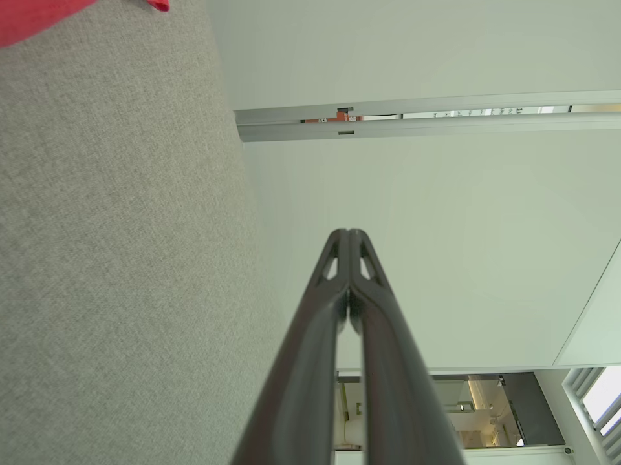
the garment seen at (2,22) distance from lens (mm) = 112
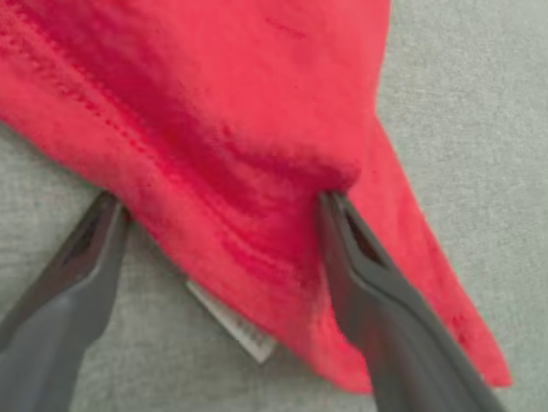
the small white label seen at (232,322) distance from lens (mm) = 110
